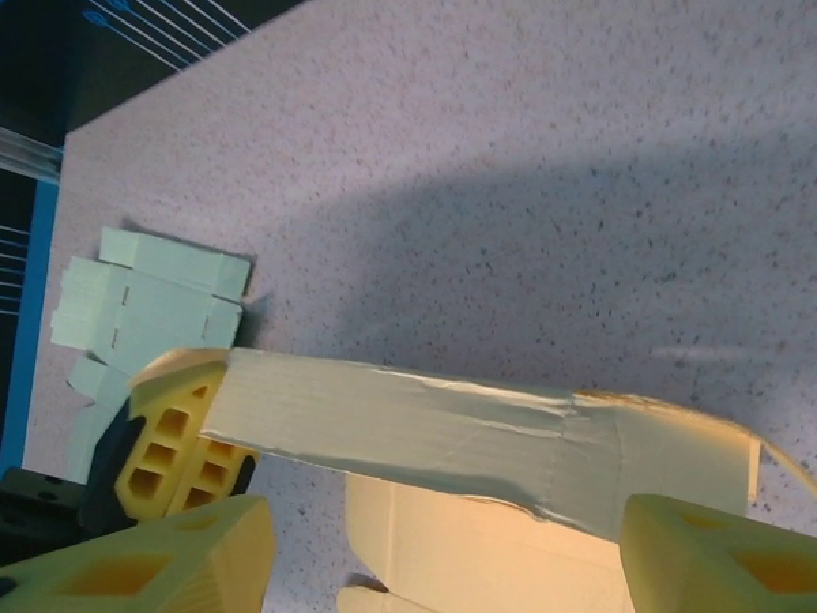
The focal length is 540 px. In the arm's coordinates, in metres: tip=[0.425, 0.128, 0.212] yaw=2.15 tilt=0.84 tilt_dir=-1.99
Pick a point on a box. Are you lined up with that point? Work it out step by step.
Box: pixel (450, 433)
Going straight down, the gripper lands at: (562, 491)
Gap right in the image: about -0.033 m
Gap up in the image: about 0.016 m
Image right, in the arm's axes = (cos(yaw), sin(yaw)) = (cos(2.15), sin(2.15)) = (-0.547, 0.837)
Image up, in the arm's axes = (-sin(yaw), cos(yaw)) = (-0.837, -0.547)
Move = gap right * image right + gap up * image up = -0.033 * (-0.547, 0.837) + 0.016 * (-0.837, -0.547) = (0.005, -0.036) m
Target = tip + move = (0.425, 0.128) + (0.005, -0.036) = (0.430, 0.092) m
Distance to move = sqrt(0.005^2 + (-0.036)^2) = 0.036 m
Lined up (within 0.02 m)? 0.036 >= 0.02, so no
